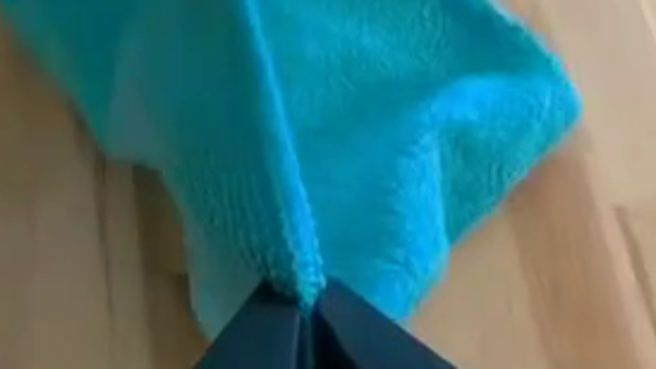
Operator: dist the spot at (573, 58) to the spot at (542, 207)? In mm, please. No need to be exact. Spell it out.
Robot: sixty-nine millimetres
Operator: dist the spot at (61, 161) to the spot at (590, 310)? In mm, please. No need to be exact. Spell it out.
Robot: one hundred eighty-four millimetres
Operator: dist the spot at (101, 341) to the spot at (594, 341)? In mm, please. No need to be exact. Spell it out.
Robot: one hundred sixty-three millimetres
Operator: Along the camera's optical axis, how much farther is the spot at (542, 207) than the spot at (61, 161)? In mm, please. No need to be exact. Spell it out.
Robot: forty-six millimetres
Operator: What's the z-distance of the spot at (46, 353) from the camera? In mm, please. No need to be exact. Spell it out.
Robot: two hundred nineteen millimetres
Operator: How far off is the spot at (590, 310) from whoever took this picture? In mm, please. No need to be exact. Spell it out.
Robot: two hundred seventy-seven millimetres
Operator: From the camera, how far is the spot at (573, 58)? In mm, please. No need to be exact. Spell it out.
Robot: three hundred twenty millimetres
